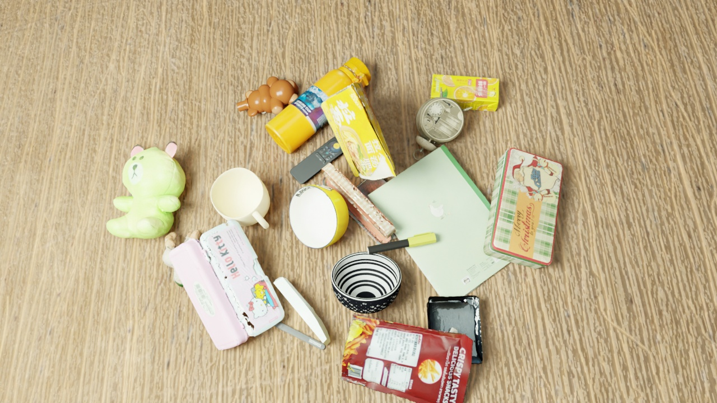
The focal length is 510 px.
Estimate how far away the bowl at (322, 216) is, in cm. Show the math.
Endpoints: (317, 184), (317, 248)
True size ~ 11.8 cm
Size in pixels = 248 - 184 = 64 px
Depth = focal length * true size / size in pixels = 510 * 11.8 / 64 = 94.0 cm
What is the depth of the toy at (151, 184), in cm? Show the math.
Endpoints: (170, 142), (142, 238)
True size ~ 19.4 cm
Size in pixels = sqrt((170 - 142)**2 + (238 - 142)**2) = 100 px
Depth = focal length * true size / size in pixels = 510 * 19.4 / 100 = 98.9 cm
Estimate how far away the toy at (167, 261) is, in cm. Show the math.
Endpoints: (198, 230), (178, 285)
True size ~ 10.8 cm
Size in pixels = sqrt((198 - 178)**2 + (285 - 230)**2) = 59 px
Depth = focal length * true size / size in pixels = 510 * 10.8 / 59 = 93.4 cm
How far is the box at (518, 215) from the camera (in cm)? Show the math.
Endpoints: (532, 153), (515, 263)
True size ~ 20.1 cm
Size in pixels = sqrt((532 - 515)**2 + (263 - 153)**2) = 111 px
Depth = focal length * true size / size in pixels = 510 * 20.1 / 111 = 92.4 cm
